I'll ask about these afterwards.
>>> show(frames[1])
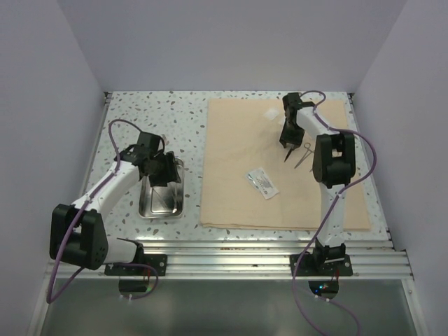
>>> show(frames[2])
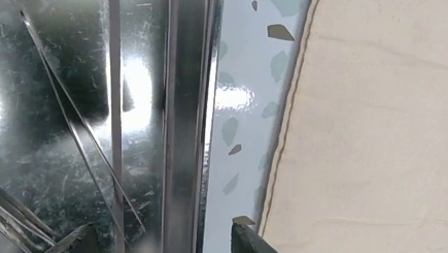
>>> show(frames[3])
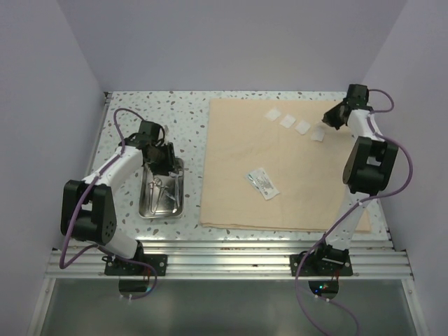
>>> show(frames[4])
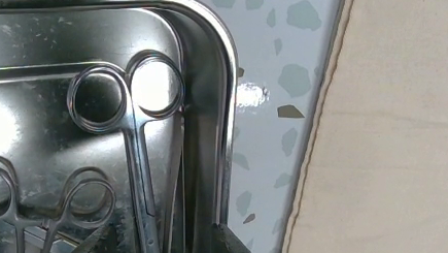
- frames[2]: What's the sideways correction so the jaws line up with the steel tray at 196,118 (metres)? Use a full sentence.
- To line the gripper up with the steel tray at 196,118, it needs to move 0.013 metres to the right.
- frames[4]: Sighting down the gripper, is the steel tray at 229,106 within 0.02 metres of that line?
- No.
